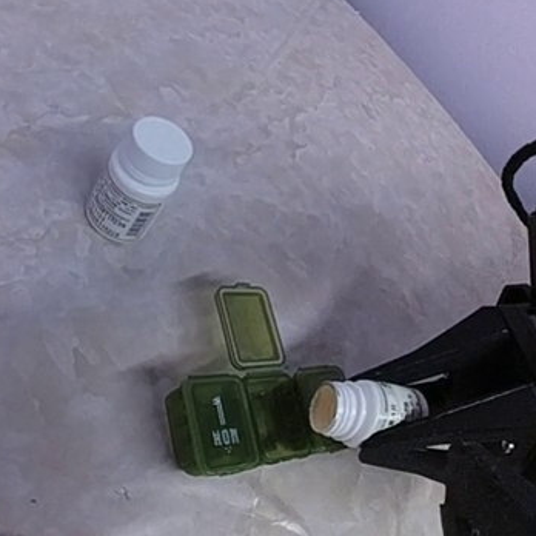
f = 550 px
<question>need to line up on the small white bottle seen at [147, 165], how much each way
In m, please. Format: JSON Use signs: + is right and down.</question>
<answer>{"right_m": -0.026, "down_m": -0.006}</answer>
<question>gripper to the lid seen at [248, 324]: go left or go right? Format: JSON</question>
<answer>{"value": "right"}</answer>
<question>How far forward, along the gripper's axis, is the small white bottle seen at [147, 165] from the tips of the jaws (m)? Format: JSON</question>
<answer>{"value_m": 0.152}</answer>
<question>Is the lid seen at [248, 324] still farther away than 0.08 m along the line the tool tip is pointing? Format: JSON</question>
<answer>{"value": true}</answer>
